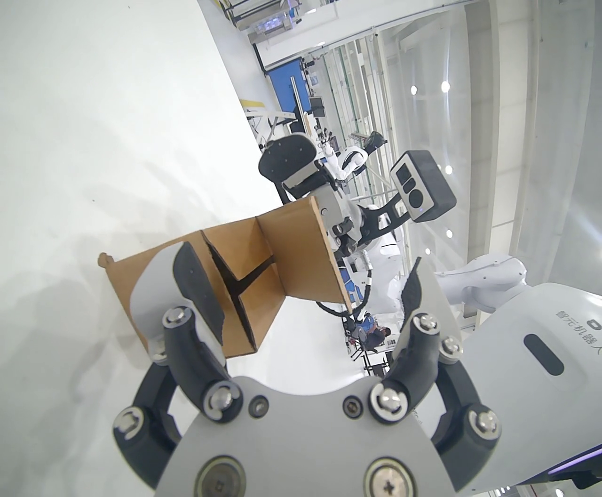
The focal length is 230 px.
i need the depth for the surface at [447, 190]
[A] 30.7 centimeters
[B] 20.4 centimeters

[B] 20.4 centimeters

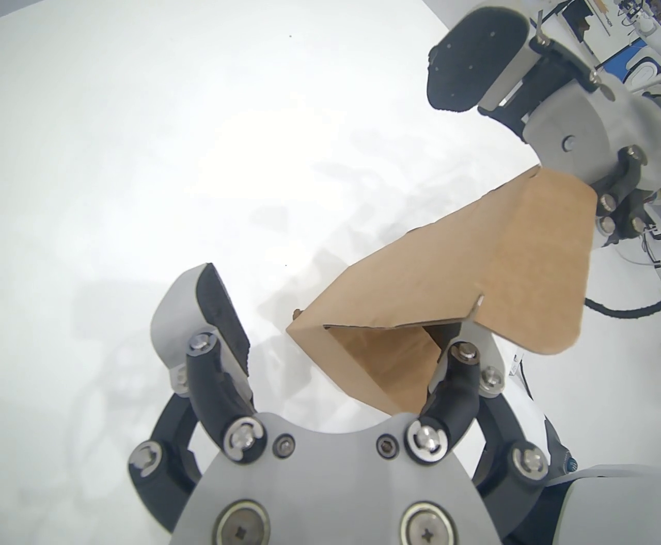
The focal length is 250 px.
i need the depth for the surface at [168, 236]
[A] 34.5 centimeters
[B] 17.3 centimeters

[B] 17.3 centimeters

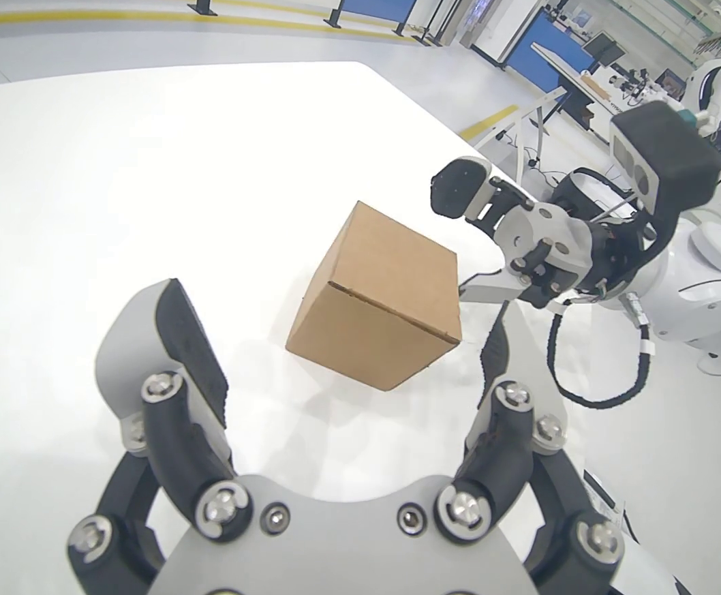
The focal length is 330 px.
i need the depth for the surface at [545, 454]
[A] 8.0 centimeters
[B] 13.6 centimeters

[A] 8.0 centimeters

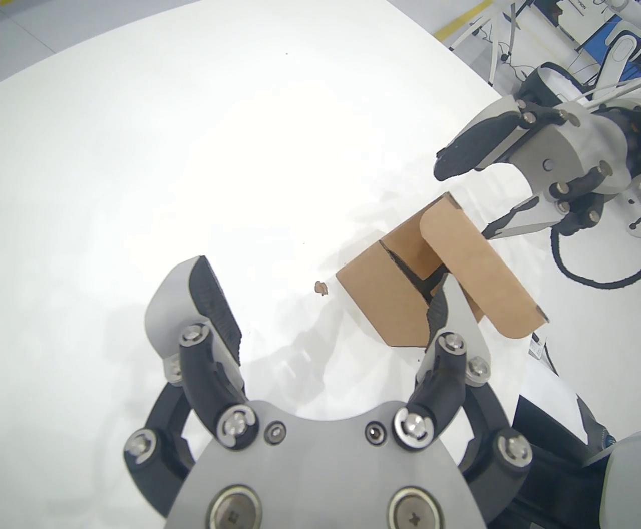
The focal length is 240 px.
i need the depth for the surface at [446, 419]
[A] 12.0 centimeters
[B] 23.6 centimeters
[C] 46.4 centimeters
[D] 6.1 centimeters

[D] 6.1 centimeters

